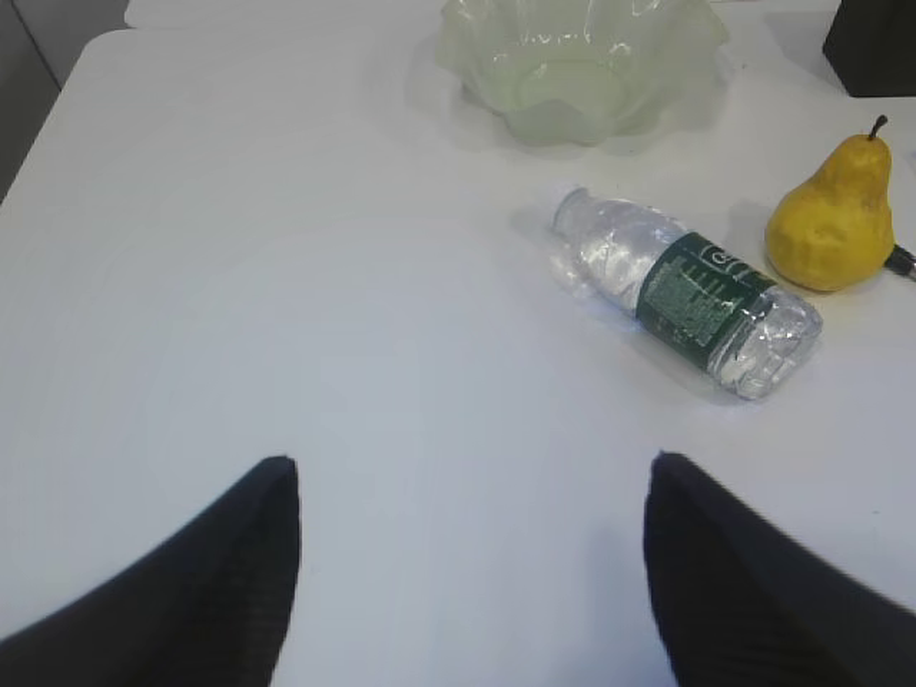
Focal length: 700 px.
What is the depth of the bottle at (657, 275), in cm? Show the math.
Actual size: about 16.5 cm
Endpoints: (554, 210), (798, 365)
Apparent size = sqrt((798 - 554)^2 + (365 - 210)^2) = 289 px
Depth = focal length * actual size / apparent size = 700 * 16.5 / 289 = 40.0 cm
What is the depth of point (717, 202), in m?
0.485
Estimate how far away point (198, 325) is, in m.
0.431
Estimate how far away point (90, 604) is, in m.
0.076
